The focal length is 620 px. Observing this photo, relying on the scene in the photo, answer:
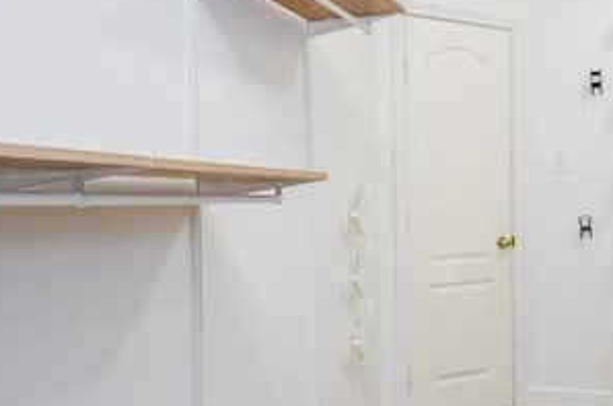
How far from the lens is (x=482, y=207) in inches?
131

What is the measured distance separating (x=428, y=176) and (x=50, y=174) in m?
2.24

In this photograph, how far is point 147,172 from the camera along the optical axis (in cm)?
120

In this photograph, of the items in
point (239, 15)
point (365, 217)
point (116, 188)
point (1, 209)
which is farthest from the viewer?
point (365, 217)

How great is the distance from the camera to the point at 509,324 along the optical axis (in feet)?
11.0

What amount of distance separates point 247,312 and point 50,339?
0.76m

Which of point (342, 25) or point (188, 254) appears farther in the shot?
point (342, 25)

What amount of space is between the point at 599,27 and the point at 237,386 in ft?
8.74

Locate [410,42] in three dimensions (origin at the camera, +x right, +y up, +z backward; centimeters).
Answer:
(55, 83, -320)

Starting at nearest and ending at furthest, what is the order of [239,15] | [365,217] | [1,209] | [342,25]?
[1,209] → [239,15] → [342,25] → [365,217]

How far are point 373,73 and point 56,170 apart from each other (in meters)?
2.19

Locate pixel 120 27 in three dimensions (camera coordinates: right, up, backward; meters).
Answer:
(-0.42, 0.41, -1.61)

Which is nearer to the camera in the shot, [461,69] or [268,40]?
[268,40]

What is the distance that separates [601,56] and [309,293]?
2.10 metres

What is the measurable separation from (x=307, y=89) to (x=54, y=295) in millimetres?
1332

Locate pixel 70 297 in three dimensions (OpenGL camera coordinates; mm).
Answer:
(-494, -209, -1478)

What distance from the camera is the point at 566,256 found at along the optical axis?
10.8 feet

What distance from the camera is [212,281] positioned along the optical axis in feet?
6.34

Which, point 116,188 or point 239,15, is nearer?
point 116,188

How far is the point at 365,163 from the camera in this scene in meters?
3.02

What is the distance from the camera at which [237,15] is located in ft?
6.70

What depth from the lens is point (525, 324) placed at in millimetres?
3354

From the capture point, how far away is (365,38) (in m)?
3.07
